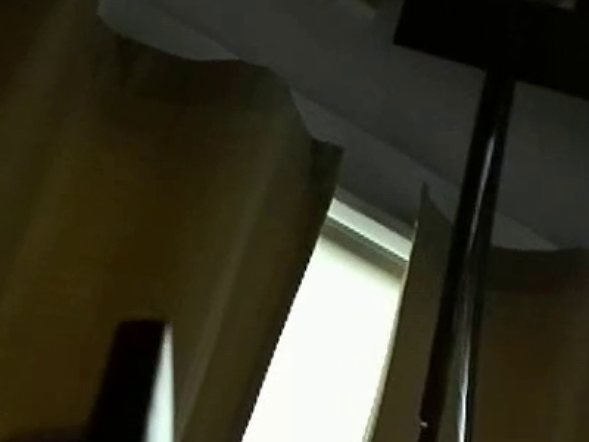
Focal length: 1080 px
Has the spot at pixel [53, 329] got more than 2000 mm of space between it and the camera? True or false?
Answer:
false
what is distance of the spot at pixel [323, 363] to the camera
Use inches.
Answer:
59.6 in
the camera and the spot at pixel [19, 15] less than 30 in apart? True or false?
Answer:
false
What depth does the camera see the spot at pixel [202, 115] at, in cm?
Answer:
142.9 cm
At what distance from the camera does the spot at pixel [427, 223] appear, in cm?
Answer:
162.4 cm
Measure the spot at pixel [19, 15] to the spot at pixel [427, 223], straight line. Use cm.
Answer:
67.5 cm
